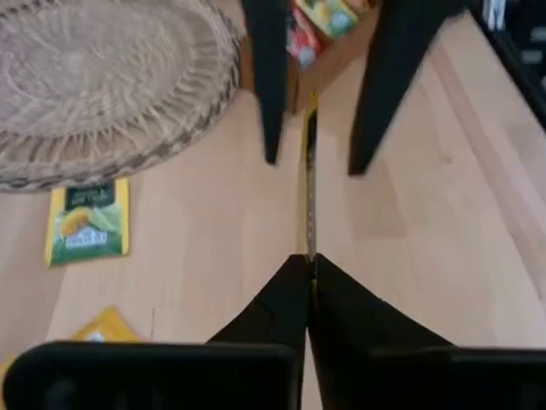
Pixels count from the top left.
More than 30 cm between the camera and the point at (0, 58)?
yes
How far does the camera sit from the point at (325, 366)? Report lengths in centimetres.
8.6 cm
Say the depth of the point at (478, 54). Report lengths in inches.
18.8 in
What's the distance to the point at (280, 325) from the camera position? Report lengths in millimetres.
64 mm
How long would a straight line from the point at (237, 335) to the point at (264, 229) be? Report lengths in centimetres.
25.6 cm
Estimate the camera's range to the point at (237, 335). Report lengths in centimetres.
6.2 cm
